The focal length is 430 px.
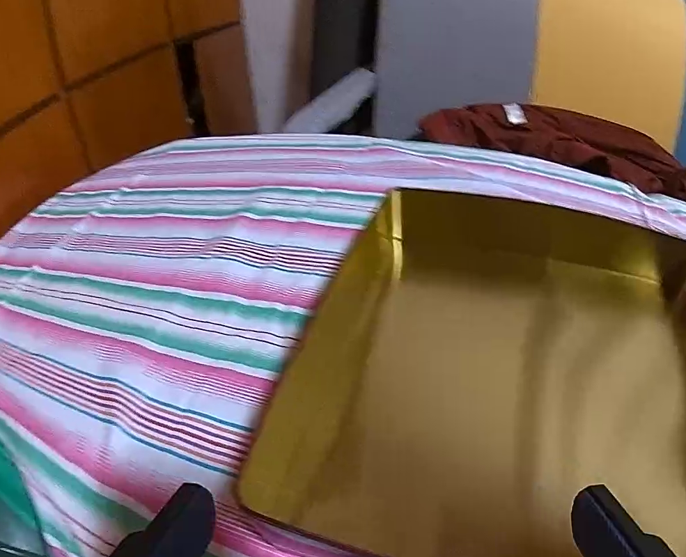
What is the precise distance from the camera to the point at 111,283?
15.06 inches

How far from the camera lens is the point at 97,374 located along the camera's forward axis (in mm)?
289

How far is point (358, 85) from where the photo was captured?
92.2cm

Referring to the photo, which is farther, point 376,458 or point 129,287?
point 129,287

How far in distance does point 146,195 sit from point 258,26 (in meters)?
1.036

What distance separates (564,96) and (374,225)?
0.831 metres

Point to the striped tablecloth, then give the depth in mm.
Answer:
(131, 307), 346 mm

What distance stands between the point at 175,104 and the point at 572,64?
3.232 feet

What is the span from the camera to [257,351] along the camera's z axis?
0.291 m

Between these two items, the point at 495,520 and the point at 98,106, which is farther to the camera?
the point at 98,106

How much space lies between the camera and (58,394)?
0.909ft

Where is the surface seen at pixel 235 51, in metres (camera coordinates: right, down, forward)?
(-0.360, -0.753, 1.228)

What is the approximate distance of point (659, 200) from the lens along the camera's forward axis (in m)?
0.428

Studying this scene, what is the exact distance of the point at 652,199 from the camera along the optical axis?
0.427 meters

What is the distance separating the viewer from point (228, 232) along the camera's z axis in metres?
0.417

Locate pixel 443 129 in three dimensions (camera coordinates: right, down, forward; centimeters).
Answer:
(20.5, -32.9, 86.8)

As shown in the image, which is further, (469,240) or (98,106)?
(98,106)

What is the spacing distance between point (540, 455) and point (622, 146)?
88.9 cm
